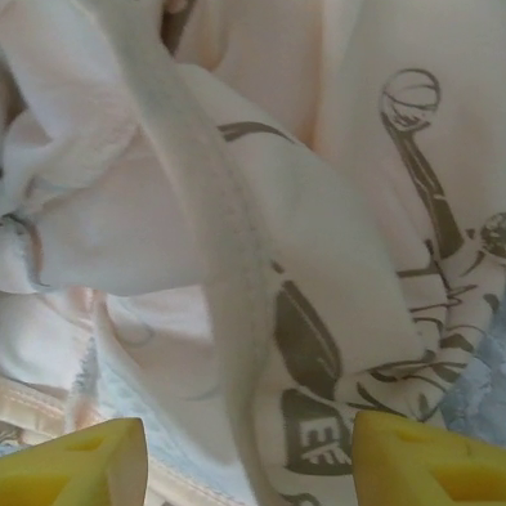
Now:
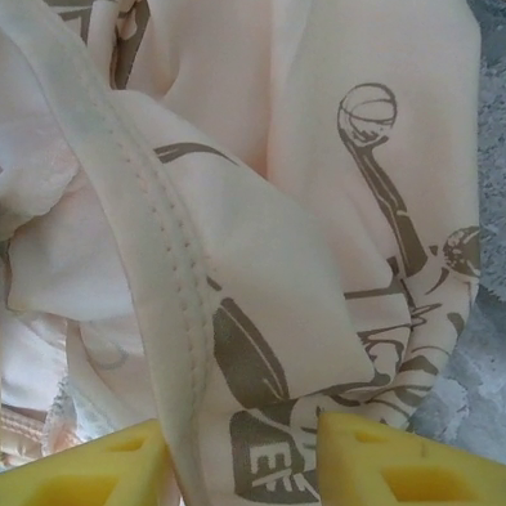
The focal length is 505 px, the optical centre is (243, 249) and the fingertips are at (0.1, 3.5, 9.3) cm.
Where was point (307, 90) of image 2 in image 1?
[358, 73]
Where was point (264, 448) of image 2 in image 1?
[313, 422]
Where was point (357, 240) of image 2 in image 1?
[396, 221]
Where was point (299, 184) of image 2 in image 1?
[344, 166]
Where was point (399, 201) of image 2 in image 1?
[437, 185]
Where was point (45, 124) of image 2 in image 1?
[100, 93]
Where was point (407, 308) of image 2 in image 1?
[443, 288]
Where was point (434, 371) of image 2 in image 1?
[470, 349]
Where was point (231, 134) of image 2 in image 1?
[278, 114]
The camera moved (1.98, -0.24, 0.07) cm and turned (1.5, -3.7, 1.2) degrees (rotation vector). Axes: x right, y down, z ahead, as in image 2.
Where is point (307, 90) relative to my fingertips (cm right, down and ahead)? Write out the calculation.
Match in image 1: (358, 73)
Lens distortion: small
Without the rotation = (358, 73) rotated by (-1.5, 3.7, -1.2) degrees = (388, 82)
Shift in x = 388 - 307 = 81 px
Pixels from centre = 388 - 243 = 145 px
Depth = (focal length * move right - pixels from centre * move ahead) / shift = (505 * 1.98 - 145 * 0.07) / 81 = (999.9 - 10.15) / 81 = 989.75 / 81 = 12.2 cm
Right of the camera = (x - centre x) * depth / focal length = (307 - 243) * 12.2 / 505 = 1.5 cm
Down from the camera = (y - centre y) * depth / focal length = (90 - 249) * 12.2 / 505 = -3.8 cm
From the fingertips = (right, down, depth) - fingertips = (1.5, -3.8, 12.2) - (0.1, 3.5, 9.3) = (1.4, -7.3, 2.9) cm
Between the fingers? no
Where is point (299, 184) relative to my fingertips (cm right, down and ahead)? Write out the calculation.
Match in image 1: (344, 166)
Lens distortion: small
Without the rotation = (344, 166) rotated by (-1.5, 3.7, -1.2) degrees = (376, 176)
Shift in x = 376 - 299 = 77 px
Pixels from centre = 376 - 243 = 133 px
Depth = (focal length * move right - pixels from centre * move ahead) / shift = (505 * 1.98 - 133 * 0.07) / 77 = (999.9 - 9.31) / 77 = 990.59 / 77 = 12.9 cm
Right of the camera = (x - centre x) * depth / focal length = (299 - 243) * 12.9 / 505 = 1.4 cm
Down from the camera = (y - centre y) * depth / focal length = (184 - 249) * 12.9 / 505 = -1.7 cm
From the fingertips = (right, down, depth) - fingertips = (1.4, -1.7, 12.9) - (0.1, 3.5, 9.3) = (1.3, -5.2, 3.6) cm
Between the fingers? no
